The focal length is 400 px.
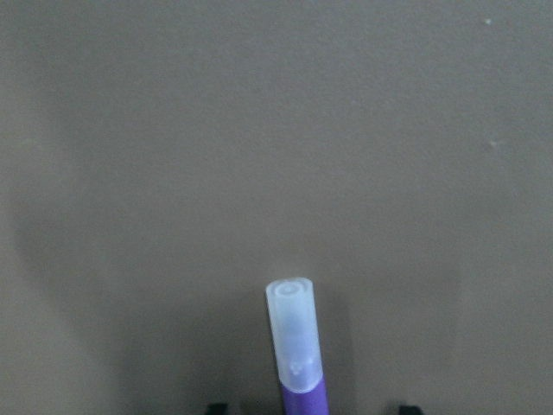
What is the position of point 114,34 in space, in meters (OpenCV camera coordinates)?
(-0.050, -0.052, 0.121)

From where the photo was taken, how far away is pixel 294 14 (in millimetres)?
119

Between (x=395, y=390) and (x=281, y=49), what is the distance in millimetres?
130

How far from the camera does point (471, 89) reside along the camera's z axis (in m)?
0.123

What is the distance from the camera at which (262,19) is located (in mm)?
119

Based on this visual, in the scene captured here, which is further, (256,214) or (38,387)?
(38,387)

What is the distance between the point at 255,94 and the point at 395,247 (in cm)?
6.9

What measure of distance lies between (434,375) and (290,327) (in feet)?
0.203

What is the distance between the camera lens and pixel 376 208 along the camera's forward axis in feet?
0.439

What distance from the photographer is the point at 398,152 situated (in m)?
0.129

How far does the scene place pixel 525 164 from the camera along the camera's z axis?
0.424 ft

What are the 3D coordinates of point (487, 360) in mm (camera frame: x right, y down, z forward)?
(78, 57, 148)

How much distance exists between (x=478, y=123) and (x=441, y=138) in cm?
1.2

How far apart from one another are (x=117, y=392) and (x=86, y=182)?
8.3cm

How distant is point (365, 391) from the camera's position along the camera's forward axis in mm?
153

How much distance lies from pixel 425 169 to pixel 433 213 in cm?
1.5

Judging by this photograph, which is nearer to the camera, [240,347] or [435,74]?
[435,74]

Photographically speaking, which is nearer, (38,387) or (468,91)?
(468,91)

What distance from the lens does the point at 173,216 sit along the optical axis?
13.6 cm

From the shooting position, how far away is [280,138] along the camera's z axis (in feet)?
0.421

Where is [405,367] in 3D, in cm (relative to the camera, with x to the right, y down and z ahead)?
(4.8, 6.0, 15.0)
